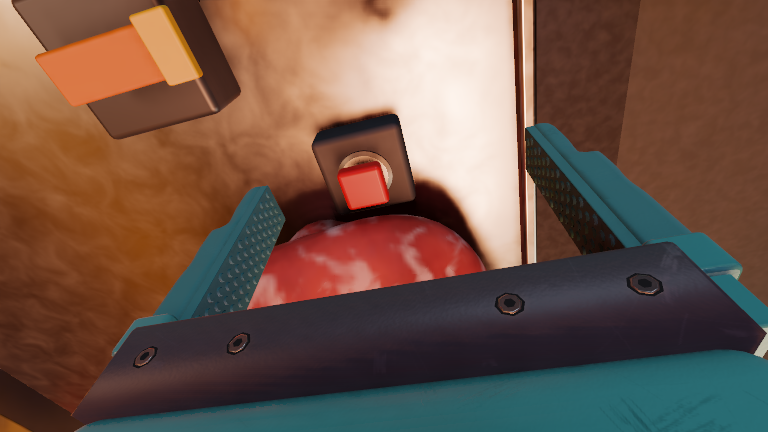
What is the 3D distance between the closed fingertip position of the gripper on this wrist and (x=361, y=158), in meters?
0.267

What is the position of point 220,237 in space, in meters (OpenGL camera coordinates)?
(-0.059, -0.008, -0.125)

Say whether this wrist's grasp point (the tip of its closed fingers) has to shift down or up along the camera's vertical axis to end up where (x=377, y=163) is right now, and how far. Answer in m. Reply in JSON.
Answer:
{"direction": "up", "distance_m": 0.043}

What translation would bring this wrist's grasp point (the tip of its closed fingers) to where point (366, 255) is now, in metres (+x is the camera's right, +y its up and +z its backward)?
(-0.025, -0.063, -0.247)

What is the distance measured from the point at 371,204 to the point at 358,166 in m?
0.049

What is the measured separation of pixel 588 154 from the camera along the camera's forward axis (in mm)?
109

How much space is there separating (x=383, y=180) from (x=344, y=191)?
4.8 centimetres

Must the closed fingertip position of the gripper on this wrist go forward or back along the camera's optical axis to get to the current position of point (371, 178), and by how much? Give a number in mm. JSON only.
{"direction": "forward", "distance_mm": 240}

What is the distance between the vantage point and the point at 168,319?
92 millimetres

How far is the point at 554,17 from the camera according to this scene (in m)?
1.113

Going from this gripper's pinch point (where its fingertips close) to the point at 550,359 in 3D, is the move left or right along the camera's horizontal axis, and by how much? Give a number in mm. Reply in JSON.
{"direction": "right", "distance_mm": 19}

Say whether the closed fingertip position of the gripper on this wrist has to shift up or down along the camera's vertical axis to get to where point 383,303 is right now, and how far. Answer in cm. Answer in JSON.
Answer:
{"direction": "down", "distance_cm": 3.3}

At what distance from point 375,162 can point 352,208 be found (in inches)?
2.51

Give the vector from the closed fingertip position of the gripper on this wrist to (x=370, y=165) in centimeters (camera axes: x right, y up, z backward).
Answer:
(-2.0, 4.0, -23.8)

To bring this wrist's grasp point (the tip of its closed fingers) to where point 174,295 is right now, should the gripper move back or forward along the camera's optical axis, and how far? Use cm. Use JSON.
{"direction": "back", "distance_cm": 4.7}

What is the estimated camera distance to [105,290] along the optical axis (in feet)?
2.071

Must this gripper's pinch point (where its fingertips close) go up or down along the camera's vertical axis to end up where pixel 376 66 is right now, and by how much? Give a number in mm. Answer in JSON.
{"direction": "up", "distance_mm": 156}

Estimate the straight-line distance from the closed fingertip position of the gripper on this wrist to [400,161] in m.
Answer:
0.273

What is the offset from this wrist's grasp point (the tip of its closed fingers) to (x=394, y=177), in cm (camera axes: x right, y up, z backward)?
(0.9, 3.1, -28.1)

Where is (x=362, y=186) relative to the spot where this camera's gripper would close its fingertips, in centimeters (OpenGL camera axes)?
(-2.9, 1.7, -24.7)
